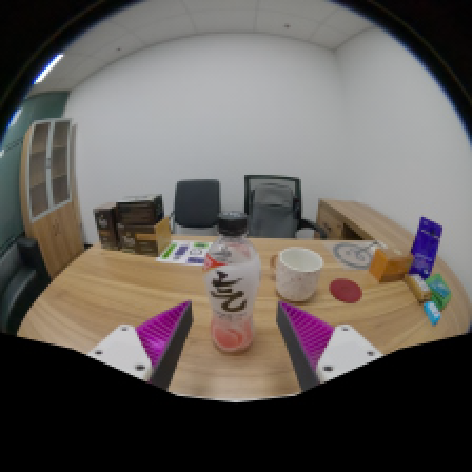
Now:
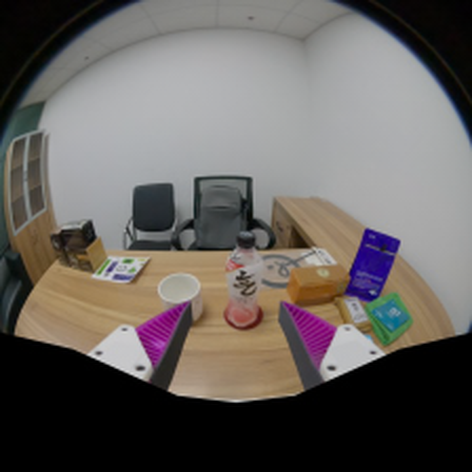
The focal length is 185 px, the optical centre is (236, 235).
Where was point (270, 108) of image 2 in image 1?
[311, 114]
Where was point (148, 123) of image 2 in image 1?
[192, 119]
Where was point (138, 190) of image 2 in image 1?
[180, 185]
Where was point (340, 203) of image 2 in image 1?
[378, 206]
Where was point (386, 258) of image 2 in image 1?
[434, 241]
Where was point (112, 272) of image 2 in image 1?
[185, 256]
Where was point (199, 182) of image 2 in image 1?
[249, 180]
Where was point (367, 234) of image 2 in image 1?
[422, 221]
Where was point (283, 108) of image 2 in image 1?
[322, 115]
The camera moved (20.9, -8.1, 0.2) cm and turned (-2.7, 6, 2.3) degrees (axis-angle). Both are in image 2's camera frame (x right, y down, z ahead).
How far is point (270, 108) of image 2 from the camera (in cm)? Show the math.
Match in image 1: (311, 114)
Lens distortion: too large to triangulate
Depth ≈ 135.0 cm
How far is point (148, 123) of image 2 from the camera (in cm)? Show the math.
Match in image 1: (192, 119)
Lens distortion: too large to triangulate
Depth ≈ 129.0 cm
